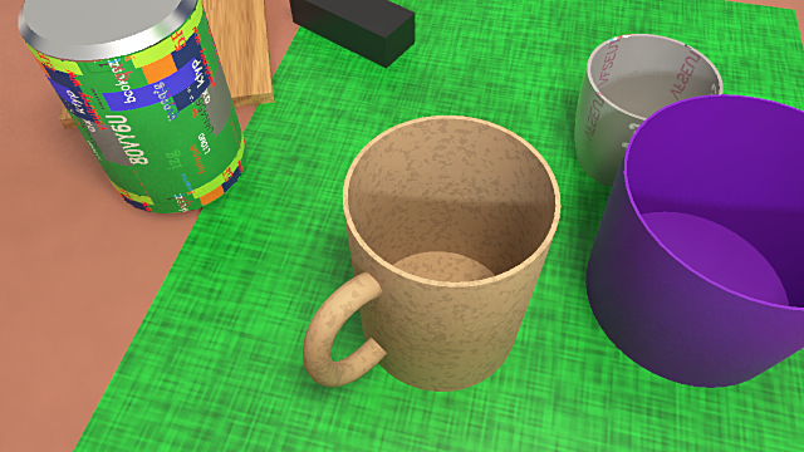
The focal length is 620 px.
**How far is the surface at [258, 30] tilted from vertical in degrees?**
90

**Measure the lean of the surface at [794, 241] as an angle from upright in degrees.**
4

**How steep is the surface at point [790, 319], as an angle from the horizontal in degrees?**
89

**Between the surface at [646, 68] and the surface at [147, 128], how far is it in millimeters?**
258

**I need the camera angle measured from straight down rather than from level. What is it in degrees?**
35

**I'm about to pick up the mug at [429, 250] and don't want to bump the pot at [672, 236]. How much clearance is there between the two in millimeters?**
31

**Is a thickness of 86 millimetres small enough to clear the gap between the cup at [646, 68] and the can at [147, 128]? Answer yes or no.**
Yes.

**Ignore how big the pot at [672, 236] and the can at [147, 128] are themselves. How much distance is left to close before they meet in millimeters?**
185

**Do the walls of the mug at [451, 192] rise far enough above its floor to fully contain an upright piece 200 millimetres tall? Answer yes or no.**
No.

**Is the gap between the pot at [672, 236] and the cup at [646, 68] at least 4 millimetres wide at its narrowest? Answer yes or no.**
Yes.

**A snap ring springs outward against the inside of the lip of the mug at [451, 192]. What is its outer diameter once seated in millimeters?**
72

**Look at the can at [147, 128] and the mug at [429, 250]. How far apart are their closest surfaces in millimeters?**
96

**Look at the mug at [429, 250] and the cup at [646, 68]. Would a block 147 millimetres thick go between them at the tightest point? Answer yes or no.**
No.

